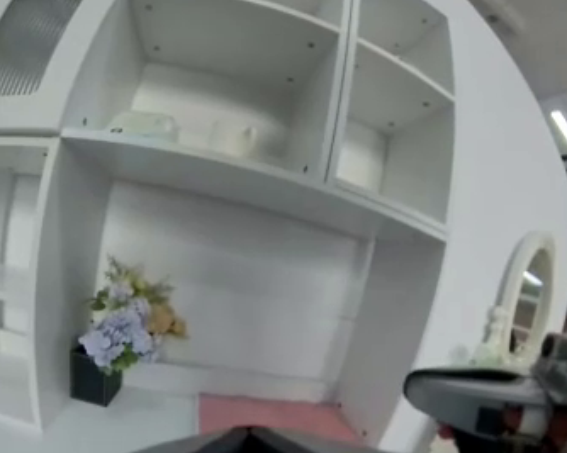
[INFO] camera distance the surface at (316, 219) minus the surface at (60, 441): 0.399 m
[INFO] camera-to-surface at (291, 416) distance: 0.516 m
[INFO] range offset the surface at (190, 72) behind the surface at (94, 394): 0.250 m
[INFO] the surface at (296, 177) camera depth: 0.400 m
